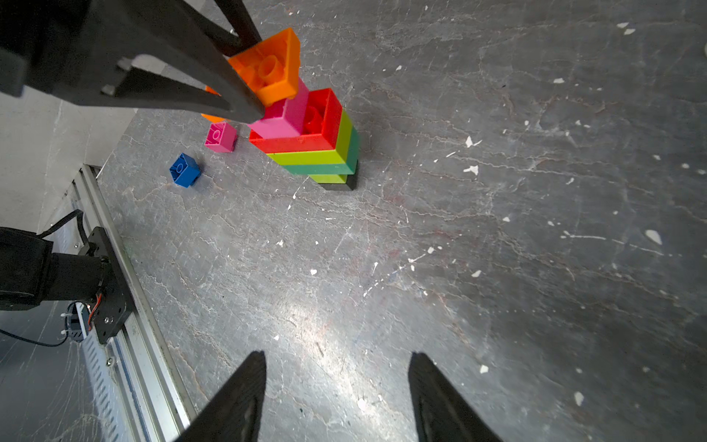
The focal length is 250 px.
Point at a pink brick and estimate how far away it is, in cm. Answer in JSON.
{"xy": [281, 123], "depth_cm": 15.3}
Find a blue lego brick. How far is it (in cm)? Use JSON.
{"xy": [185, 171], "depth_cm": 34.8}
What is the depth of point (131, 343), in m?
0.344
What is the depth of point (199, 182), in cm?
36.4
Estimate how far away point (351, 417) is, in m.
0.206
